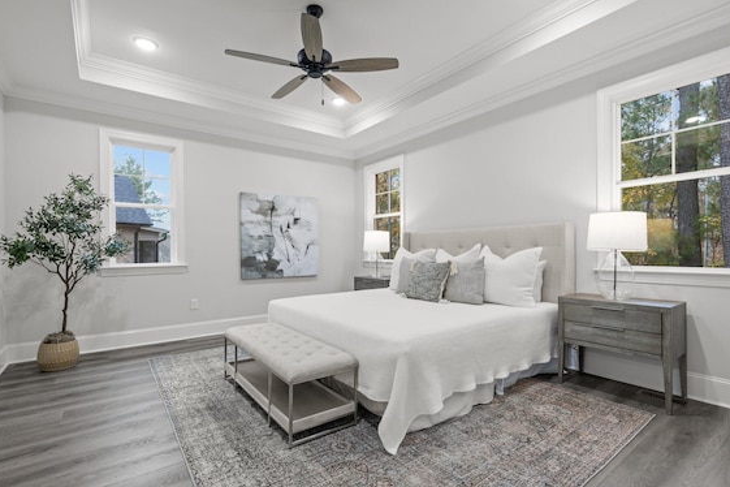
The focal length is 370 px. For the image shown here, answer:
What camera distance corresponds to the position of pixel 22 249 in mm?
3078

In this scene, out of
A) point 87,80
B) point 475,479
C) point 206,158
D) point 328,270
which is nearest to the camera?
point 475,479

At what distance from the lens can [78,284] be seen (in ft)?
12.6

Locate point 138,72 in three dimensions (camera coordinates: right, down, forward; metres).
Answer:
(-2.23, -1.68, 3.71)

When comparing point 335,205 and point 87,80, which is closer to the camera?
point 87,80

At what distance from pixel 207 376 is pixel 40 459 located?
1.24 meters

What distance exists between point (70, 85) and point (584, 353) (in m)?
5.37

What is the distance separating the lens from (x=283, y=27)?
10.0ft

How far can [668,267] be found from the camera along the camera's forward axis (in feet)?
9.09

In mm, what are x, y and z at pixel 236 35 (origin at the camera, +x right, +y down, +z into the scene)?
(-1081, -1740, 3161)

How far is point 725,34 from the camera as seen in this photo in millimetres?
2533

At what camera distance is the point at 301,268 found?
5.36 meters

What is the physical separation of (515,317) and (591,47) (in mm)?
2211

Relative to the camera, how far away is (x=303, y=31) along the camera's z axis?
98.5 inches

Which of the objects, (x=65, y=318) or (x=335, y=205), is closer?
(x=65, y=318)

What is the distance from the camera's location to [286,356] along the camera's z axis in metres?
2.23

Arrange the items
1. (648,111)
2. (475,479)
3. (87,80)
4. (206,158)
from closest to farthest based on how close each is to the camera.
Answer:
(475,479) → (648,111) → (87,80) → (206,158)

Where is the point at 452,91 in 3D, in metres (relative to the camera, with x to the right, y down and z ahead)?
(0.88, -1.52, 3.75)

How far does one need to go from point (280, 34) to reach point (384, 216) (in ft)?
9.58

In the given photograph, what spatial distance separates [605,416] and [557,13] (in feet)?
9.35

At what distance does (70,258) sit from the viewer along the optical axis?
348 centimetres

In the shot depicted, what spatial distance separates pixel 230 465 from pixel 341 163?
4763 millimetres

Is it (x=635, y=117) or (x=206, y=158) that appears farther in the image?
(x=206, y=158)
